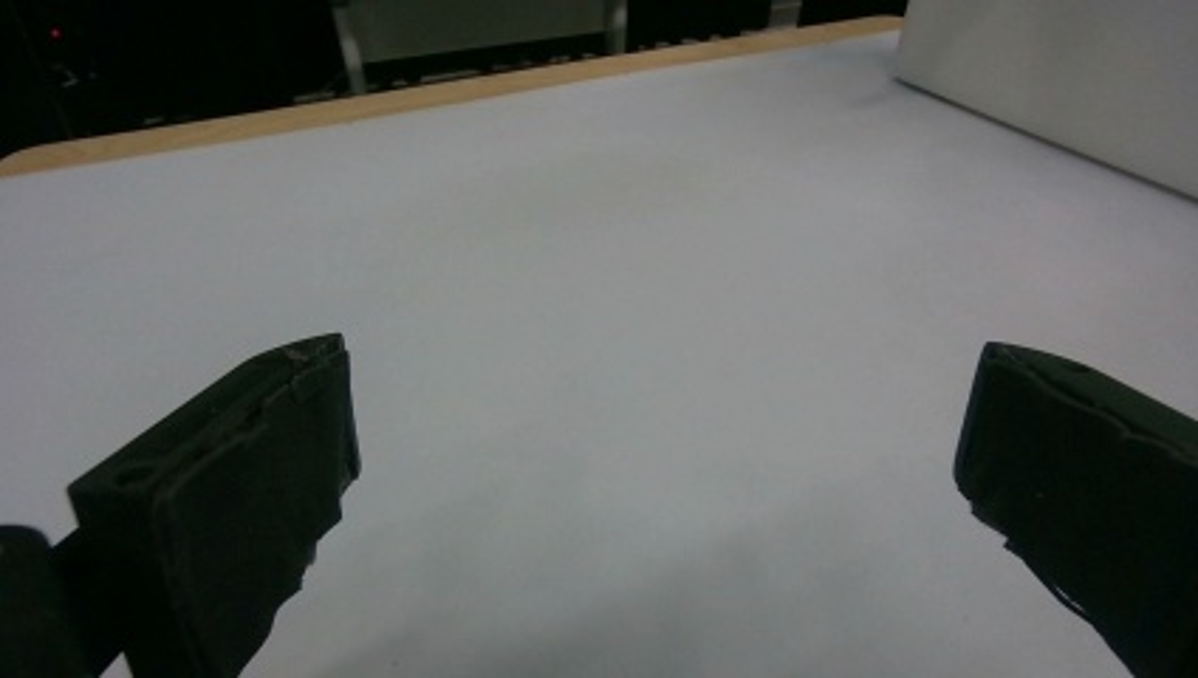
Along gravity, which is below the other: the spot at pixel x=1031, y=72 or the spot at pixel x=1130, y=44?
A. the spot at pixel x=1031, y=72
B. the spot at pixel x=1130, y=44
A

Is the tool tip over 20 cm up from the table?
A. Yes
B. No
B

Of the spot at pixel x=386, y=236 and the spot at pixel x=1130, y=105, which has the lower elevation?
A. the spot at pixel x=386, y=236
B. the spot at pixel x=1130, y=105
A

